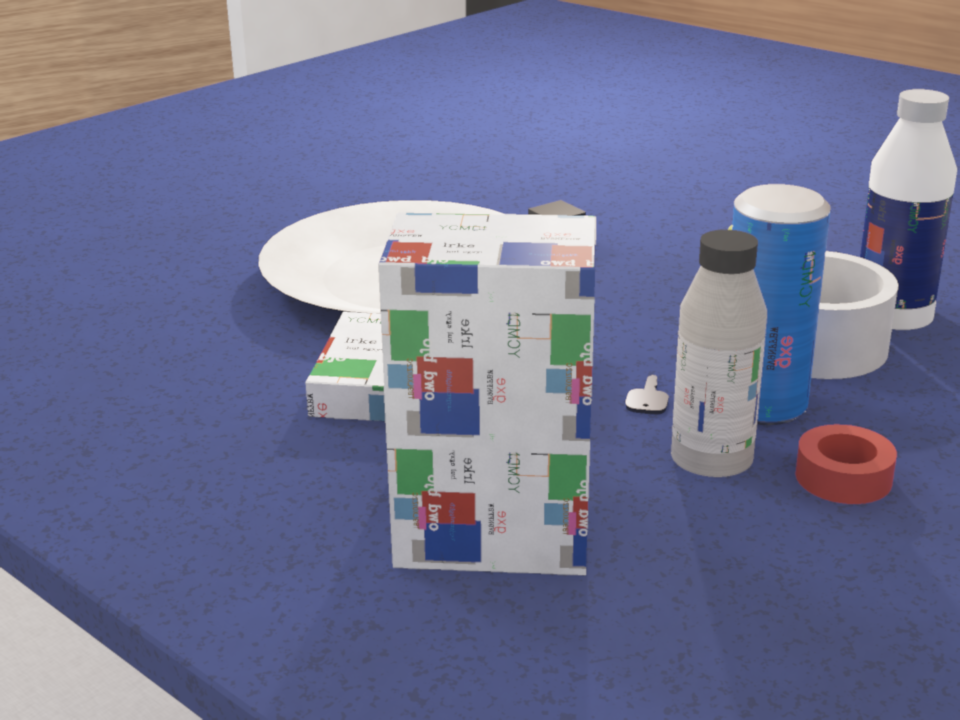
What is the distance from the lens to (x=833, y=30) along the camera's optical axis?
154.1 centimetres

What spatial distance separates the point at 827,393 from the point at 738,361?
0.140 meters

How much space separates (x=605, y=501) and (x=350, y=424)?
168 mm

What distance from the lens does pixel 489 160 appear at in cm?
122.7

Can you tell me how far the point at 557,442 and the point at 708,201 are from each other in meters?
0.543

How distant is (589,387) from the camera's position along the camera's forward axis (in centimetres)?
62.2

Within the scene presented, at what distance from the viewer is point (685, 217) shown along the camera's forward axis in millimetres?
1098

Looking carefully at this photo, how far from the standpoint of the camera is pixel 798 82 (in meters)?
1.439

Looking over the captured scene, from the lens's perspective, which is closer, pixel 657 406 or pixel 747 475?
pixel 747 475

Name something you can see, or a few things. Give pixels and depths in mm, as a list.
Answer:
- bottle [912,205]: 871 mm

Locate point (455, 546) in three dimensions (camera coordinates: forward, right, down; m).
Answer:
(0.669, -0.012, 0.092)

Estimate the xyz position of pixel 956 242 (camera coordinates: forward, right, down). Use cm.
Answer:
(104.5, 36.8, -9.1)

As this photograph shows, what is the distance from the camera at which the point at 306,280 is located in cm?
97.3

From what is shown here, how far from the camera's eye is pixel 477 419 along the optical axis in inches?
24.99

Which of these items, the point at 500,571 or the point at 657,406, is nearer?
the point at 500,571

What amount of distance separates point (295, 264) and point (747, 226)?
14.62 inches

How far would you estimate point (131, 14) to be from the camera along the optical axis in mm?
3380

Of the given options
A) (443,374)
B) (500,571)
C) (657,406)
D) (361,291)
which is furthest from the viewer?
(361,291)
